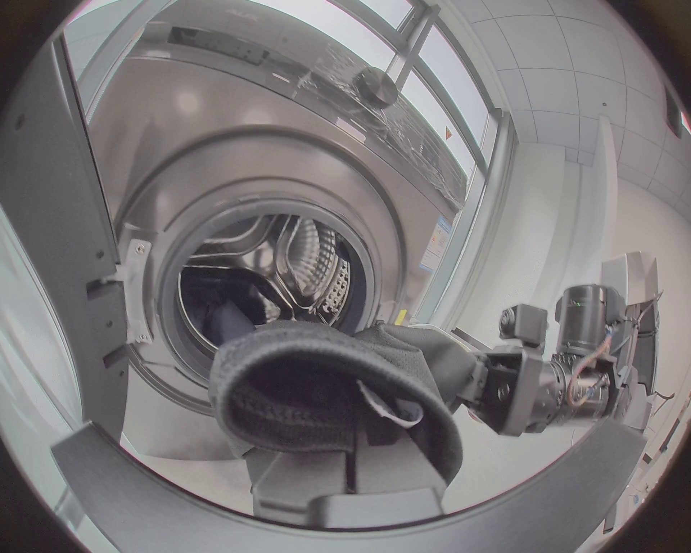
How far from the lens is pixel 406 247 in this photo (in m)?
0.310

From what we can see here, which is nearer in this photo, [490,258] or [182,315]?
[182,315]

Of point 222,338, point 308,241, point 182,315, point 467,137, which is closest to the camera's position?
point 182,315

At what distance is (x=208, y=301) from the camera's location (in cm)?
41.6

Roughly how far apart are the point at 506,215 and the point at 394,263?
249.0 centimetres

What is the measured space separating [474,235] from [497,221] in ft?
1.489

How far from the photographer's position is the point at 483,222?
167.7 cm

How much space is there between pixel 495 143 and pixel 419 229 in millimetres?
2494

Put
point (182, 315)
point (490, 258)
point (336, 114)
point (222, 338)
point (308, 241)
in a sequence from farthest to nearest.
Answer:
1. point (490, 258)
2. point (308, 241)
3. point (222, 338)
4. point (182, 315)
5. point (336, 114)

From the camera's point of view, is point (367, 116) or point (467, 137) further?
point (467, 137)

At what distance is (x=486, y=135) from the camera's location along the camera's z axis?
1.559 meters

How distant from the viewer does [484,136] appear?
62.16 inches

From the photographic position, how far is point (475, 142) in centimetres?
141.0

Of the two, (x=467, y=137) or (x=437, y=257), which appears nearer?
(x=437, y=257)

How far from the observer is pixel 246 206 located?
17.2 cm

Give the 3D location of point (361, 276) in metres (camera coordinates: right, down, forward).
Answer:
(0.026, 0.000, 0.300)

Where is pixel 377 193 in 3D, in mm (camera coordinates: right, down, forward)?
(45, -117, 249)

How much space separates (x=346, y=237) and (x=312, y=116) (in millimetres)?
152

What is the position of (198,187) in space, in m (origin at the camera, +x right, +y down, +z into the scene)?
(-0.147, -0.089, 0.146)

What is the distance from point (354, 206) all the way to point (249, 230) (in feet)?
1.002

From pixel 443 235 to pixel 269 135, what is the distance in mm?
352

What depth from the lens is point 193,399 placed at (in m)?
0.218

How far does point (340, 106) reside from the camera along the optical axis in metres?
0.166
